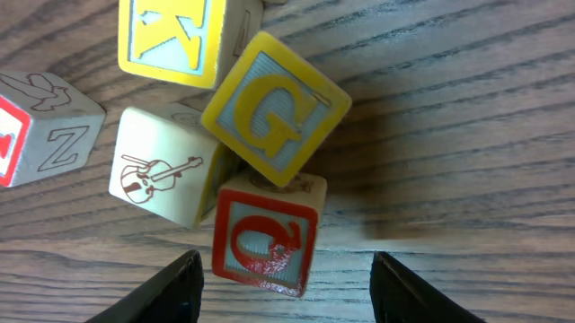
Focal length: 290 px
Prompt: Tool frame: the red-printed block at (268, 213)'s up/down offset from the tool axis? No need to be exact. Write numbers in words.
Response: twenty-three millimetres up

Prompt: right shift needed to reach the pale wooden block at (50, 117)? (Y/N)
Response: N

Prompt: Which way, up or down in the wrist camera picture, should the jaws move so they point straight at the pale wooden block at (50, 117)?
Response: up

